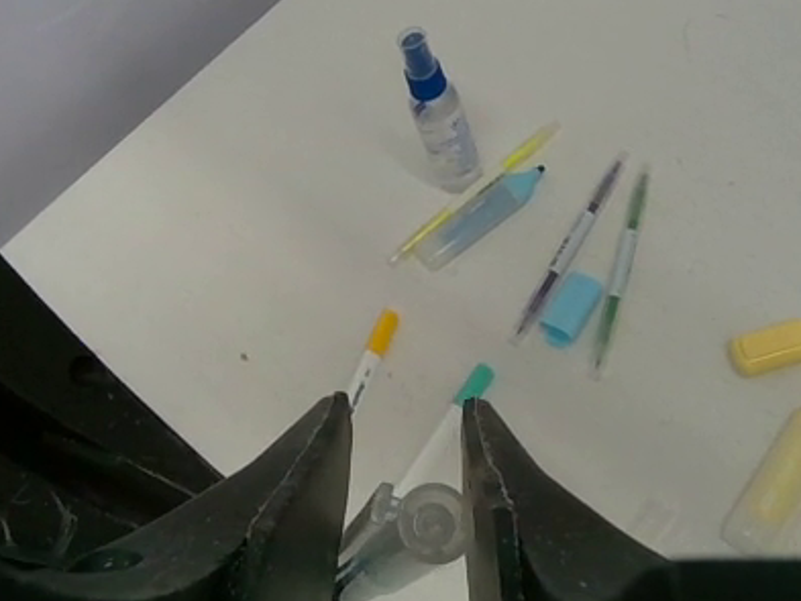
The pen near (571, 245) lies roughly thirty-eight centimetres from the fingertips.
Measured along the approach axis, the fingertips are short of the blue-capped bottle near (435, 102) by thirty-three centimetres.
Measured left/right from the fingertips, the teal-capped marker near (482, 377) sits three centimetres to the right.
